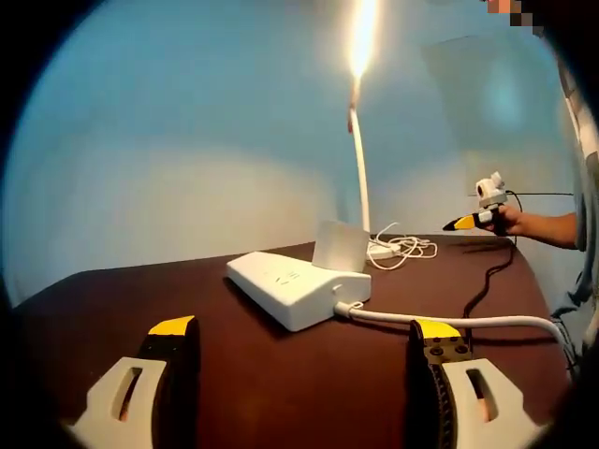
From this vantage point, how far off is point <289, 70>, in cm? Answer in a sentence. Point <289, 70> appears at a camera distance of 68.2 cm.
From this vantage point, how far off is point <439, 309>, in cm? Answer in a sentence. Point <439, 309> appears at a camera distance of 14.3 cm.
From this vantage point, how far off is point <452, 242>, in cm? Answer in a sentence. Point <452, 242> appears at a camera distance of 45.2 cm.
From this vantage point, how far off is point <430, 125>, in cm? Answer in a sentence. Point <430, 125> appears at a camera distance of 59.8 cm.
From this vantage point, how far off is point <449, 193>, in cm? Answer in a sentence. Point <449, 193> appears at a camera distance of 59.2 cm.
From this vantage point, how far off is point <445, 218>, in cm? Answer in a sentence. Point <445, 218> appears at a camera distance of 61.7 cm.
